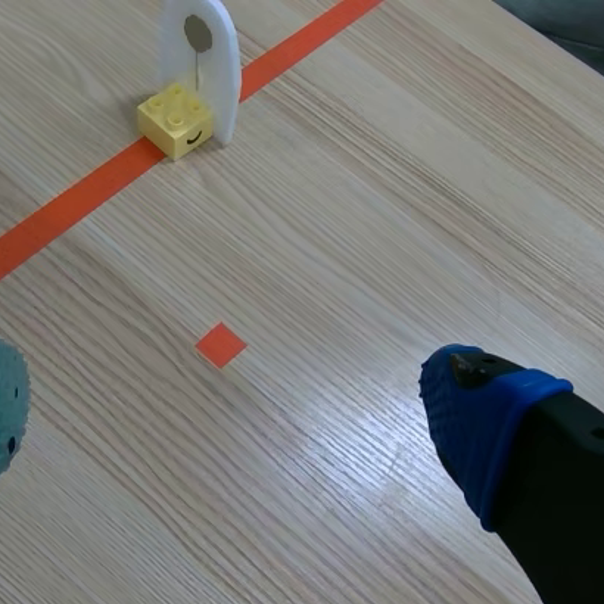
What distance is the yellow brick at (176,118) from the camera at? Roughly 33.4 cm.
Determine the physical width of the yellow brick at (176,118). I'd say 3.8 cm.
